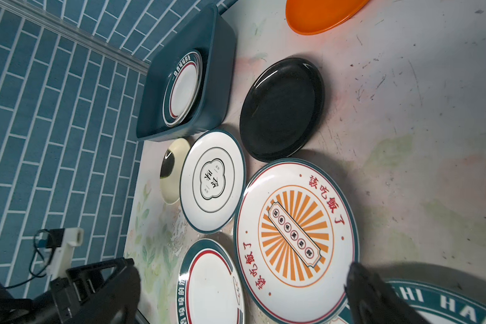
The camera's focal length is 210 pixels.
The way the teal-banded plate @ (210, 304) must go, vertically in the frame, to land at the cream plate @ (295, 232) is up.
Side of the gripper the teal-banded plate @ (210, 304) is on (as seen in the image): left
In the frame, the cream plate @ (295, 232) relative to the teal-banded plate @ (210, 304) is on the right.
The displacement taking the dark teal plastic bin @ (206, 113) to the black plate @ (283, 104), expressed in the camera's left/right, up/down and forward/back, is 128 mm to the right, 2 mm up and 62 mm back.
the depth move for the cream plate @ (295, 232) to reach the dark teal plastic bin @ (206, 113), relative to the camera, is farther
